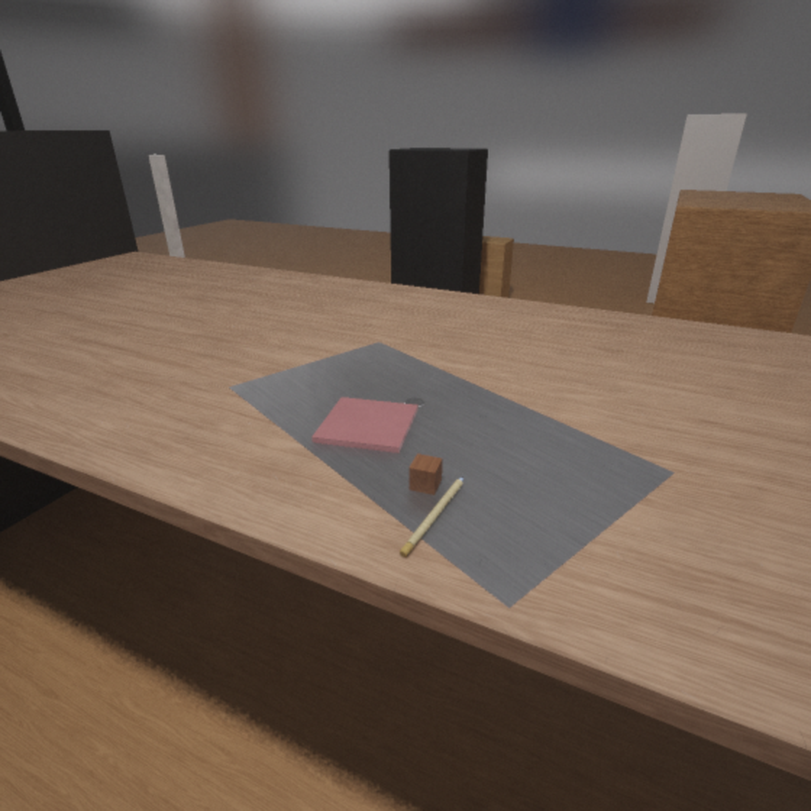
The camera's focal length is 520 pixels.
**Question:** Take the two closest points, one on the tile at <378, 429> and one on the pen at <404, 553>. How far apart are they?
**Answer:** 8.4 cm

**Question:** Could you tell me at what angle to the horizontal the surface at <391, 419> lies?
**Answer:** 0°

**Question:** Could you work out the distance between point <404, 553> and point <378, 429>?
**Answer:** 20.7 cm

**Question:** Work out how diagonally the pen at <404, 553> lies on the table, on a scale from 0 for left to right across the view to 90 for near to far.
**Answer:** 61°

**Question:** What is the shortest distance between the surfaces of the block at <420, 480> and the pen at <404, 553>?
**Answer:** 1.1 cm

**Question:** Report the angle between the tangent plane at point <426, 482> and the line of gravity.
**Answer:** 0°

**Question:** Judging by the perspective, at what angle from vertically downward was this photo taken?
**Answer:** 62°

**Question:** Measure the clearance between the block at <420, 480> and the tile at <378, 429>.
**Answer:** 4.7 cm

